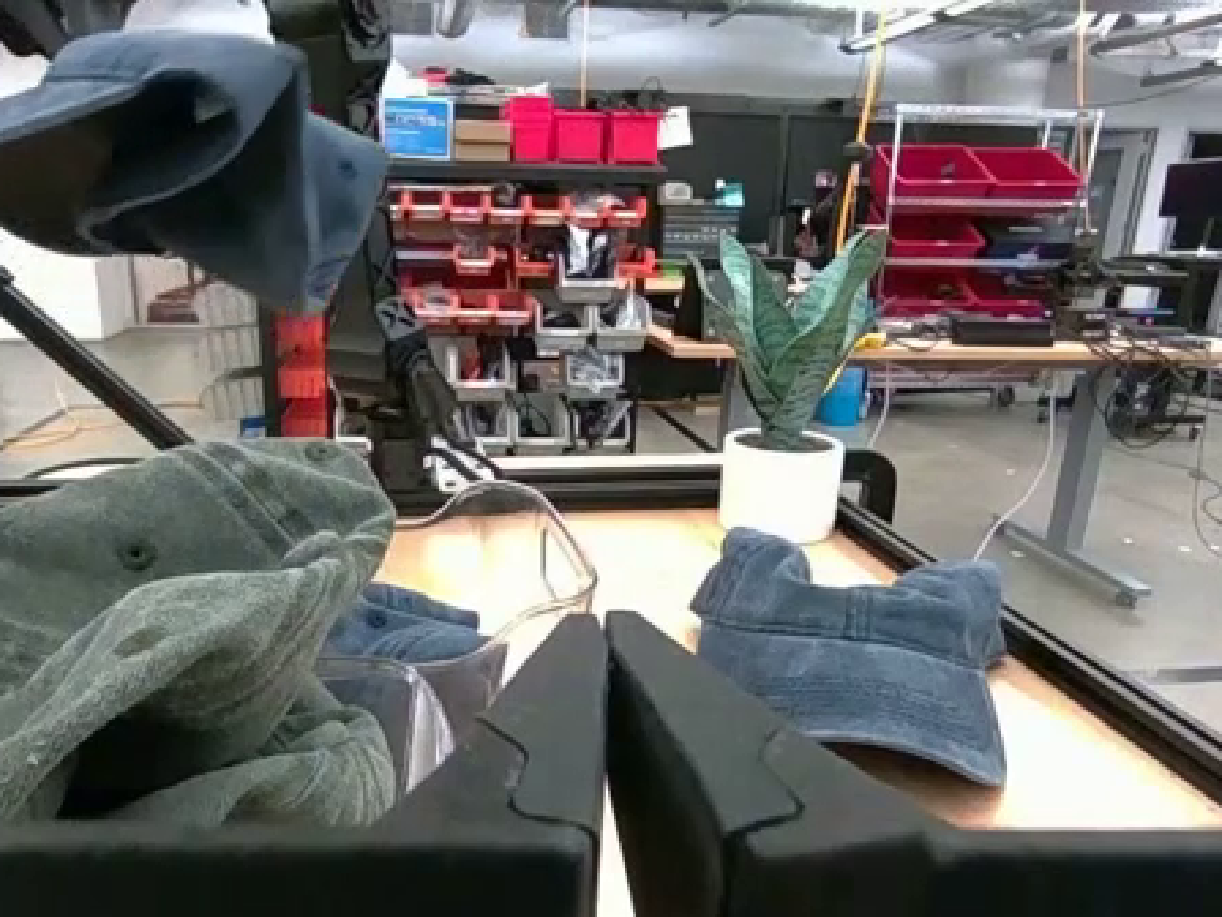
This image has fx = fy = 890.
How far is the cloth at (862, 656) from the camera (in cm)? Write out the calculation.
Physical size ≈ 14.4 cm
Edges: (701, 633), (981, 673)
Apparent size = √((981 - 701)² + (673 - 633)²) = 283 px
Distance = focal length × physical size / apparent size = 890 × 14.4 / 283 = 45.3 cm
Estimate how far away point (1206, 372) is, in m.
2.517
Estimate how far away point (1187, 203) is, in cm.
435.8
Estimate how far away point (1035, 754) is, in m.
0.423
